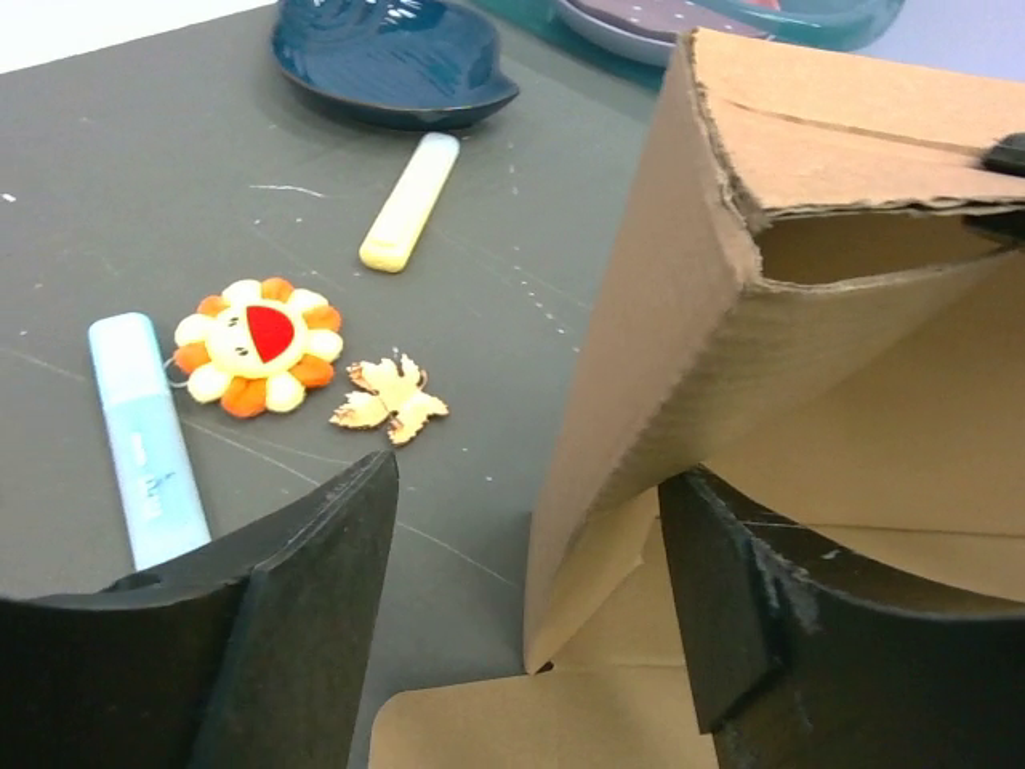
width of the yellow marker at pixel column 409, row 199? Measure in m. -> Something like 0.024 m.
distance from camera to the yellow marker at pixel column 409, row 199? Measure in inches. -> Maybe 13.3 in.
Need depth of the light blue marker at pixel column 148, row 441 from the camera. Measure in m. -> Estimated at 0.227 m.
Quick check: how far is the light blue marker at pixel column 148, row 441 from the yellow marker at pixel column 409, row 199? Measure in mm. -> approx 180 mm
